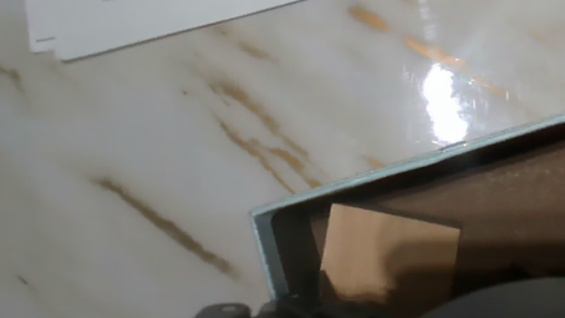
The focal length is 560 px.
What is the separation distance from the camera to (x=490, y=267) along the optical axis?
240mm

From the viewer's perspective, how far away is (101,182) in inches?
11.58

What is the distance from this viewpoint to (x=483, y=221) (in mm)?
242

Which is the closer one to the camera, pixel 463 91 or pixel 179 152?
pixel 463 91

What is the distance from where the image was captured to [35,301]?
0.987ft

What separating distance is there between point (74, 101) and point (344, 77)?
0.141 m

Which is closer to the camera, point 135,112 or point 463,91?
point 463,91

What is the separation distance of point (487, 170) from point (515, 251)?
0.121ft

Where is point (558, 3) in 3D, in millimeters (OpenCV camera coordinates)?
(120, -68, 239)

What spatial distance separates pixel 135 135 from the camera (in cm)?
29.0

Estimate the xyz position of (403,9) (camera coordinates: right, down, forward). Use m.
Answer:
(0.056, -0.069, 0.257)

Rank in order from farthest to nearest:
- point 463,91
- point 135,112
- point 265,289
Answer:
point 135,112
point 265,289
point 463,91

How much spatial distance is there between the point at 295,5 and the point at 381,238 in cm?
12.7

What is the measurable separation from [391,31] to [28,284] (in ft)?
0.735

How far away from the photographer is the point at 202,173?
0.280 m

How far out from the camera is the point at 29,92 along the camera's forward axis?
30.7 cm

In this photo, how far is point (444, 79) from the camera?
0.824 feet

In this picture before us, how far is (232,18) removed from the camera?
280 mm

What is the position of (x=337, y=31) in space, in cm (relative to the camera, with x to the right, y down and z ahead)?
(2.6, -6.0, 26.5)

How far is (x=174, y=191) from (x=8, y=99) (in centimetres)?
10.6

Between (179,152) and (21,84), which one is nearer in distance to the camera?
(179,152)

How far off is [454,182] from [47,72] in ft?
0.702

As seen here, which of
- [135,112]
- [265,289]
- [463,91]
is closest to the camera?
[463,91]
